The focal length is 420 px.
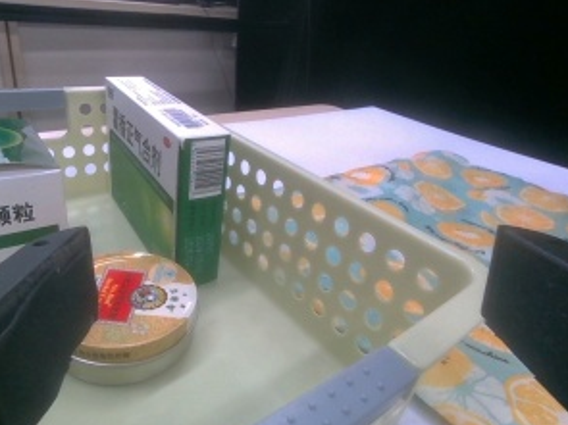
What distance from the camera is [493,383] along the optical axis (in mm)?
213

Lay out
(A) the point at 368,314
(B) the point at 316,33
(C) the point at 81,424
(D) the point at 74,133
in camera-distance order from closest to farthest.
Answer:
(C) the point at 81,424
(A) the point at 368,314
(D) the point at 74,133
(B) the point at 316,33

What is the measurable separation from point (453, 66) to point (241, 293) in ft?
2.84

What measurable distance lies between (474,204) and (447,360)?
0.23 m

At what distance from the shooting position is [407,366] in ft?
0.34

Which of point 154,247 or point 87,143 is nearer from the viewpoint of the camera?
point 154,247

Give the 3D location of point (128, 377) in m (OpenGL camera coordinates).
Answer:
(-0.067, -0.071, -0.173)

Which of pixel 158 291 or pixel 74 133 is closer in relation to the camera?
pixel 158 291

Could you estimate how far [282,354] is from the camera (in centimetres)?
20.7

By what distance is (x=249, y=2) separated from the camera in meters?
1.39

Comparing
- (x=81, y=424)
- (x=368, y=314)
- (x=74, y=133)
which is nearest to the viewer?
(x=81, y=424)

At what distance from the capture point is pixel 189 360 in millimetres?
194

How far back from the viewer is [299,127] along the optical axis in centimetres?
56.6

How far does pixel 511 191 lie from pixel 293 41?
1.22 meters

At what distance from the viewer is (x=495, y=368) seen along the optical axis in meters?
0.22

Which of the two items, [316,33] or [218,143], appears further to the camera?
[316,33]

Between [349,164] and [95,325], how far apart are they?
1.157ft

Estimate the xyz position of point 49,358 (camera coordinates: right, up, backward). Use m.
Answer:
(-0.040, -0.025, -0.068)

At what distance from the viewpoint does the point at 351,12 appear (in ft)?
3.98

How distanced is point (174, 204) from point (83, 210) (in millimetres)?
126

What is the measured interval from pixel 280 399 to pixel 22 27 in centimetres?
147.8

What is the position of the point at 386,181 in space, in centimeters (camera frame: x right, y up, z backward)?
(10.0, 3.0, -42.3)

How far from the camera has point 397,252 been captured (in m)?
0.18
